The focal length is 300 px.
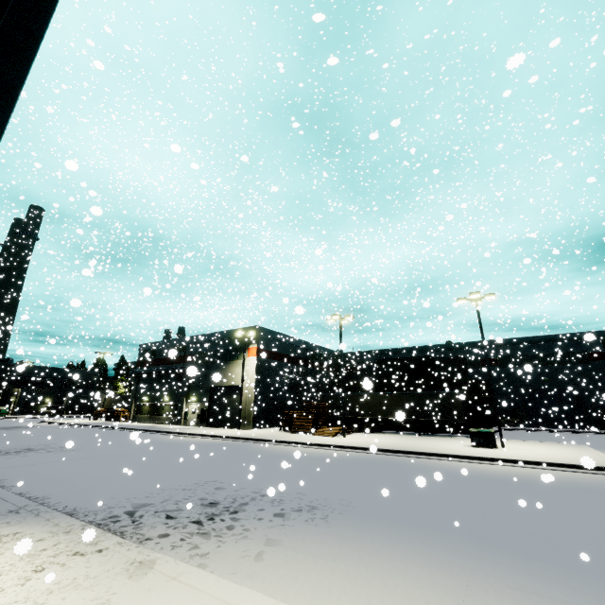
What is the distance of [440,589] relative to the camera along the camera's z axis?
4738 millimetres

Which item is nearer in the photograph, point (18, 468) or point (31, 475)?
point (31, 475)

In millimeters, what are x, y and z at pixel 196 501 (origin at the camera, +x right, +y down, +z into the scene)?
(-3145, 5884, 8945)

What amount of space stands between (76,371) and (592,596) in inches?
3525

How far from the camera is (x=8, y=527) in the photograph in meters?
6.27

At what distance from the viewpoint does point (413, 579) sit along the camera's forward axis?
498cm

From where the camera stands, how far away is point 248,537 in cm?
655

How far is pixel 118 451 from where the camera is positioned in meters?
18.1

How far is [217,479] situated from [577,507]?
11495 millimetres

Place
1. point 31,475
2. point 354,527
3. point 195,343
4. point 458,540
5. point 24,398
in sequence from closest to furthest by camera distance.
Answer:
point 458,540, point 354,527, point 31,475, point 195,343, point 24,398

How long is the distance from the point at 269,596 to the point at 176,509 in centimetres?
501

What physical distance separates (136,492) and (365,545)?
7613 mm

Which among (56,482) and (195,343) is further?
(195,343)

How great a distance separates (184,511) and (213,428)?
25449mm

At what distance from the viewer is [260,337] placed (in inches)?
1351

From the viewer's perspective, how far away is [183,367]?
124 ft

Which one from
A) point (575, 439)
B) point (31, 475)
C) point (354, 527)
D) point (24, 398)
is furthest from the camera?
point (24, 398)

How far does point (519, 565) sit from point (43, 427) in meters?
45.2

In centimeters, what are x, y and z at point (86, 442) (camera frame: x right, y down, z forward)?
(-1556, 1012, 2180)

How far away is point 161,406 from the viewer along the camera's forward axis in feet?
131

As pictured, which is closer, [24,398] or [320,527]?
[320,527]

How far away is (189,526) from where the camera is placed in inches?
281

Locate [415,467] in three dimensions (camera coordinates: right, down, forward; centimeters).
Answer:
(525, 767, 1406)
